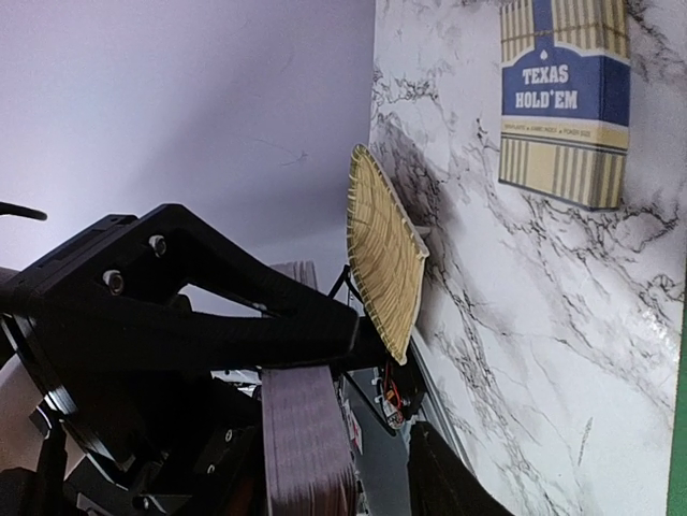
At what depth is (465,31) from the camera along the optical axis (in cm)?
20.7

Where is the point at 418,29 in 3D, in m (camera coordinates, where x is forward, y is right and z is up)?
(0.275, 0.072, 0.196)

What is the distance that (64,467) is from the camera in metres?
0.084

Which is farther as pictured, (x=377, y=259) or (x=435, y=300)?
(x=377, y=259)

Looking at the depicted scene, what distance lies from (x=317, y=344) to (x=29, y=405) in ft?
0.336

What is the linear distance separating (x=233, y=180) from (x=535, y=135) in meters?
0.446

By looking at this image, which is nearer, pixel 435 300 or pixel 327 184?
pixel 435 300

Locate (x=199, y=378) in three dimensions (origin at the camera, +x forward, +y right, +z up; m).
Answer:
(0.156, -0.062, -0.057)

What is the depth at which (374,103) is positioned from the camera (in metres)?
0.425

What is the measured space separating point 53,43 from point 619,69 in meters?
0.585

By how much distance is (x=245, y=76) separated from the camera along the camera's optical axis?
43.3 cm

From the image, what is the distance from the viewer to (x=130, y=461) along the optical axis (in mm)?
119

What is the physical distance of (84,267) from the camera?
0.265ft

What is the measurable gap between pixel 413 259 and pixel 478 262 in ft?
0.181

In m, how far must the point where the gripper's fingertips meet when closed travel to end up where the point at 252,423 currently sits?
0.064

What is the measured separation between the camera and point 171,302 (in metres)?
0.112

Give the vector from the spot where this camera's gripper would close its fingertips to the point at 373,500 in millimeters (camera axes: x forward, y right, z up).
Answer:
(485, 70, -400)

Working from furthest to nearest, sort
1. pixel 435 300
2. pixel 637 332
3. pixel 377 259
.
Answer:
pixel 377 259 → pixel 435 300 → pixel 637 332

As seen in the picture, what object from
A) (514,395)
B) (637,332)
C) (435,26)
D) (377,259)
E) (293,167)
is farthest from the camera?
(293,167)

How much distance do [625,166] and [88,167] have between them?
1.957 feet

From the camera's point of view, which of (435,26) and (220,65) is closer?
(435,26)

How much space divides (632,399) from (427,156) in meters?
0.239

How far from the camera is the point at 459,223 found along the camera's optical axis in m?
0.254

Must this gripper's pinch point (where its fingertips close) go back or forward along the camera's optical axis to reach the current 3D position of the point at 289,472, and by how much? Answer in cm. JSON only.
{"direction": "back", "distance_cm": 3.6}

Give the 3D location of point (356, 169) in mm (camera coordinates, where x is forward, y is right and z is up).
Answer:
(414, 25, 98)

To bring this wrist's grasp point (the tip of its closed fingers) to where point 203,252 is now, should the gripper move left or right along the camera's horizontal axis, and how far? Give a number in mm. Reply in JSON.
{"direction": "left", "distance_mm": 41}

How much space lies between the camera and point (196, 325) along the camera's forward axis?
0.079m
